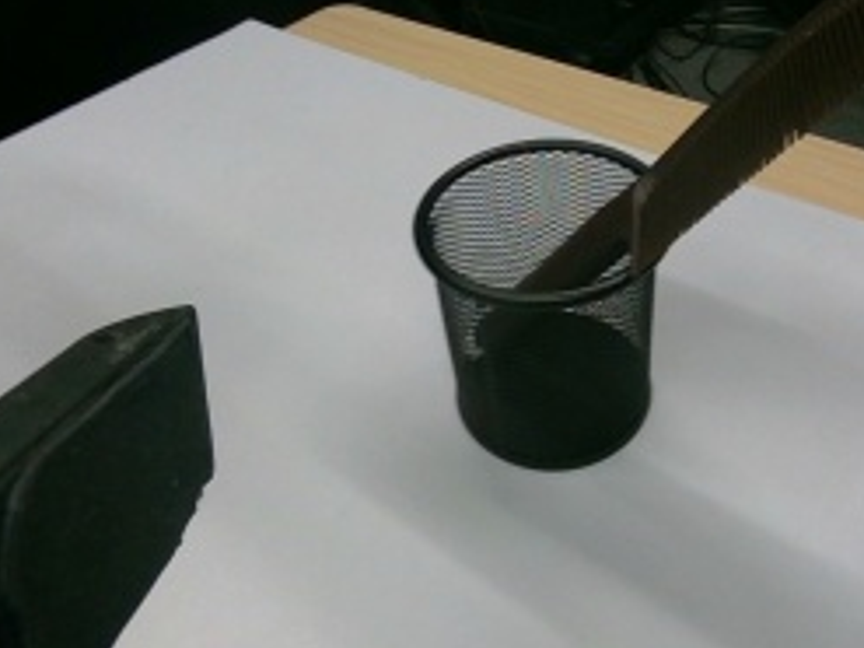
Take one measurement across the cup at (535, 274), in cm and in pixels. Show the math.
True span ~ 12.5 cm
Edge pixels: (523, 145), (553, 466)
Span in the image = sqrt((553 - 523)**2 + (466 - 145)**2) = 322 px
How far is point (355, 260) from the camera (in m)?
0.404
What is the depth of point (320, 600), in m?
0.270
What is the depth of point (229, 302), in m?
0.387
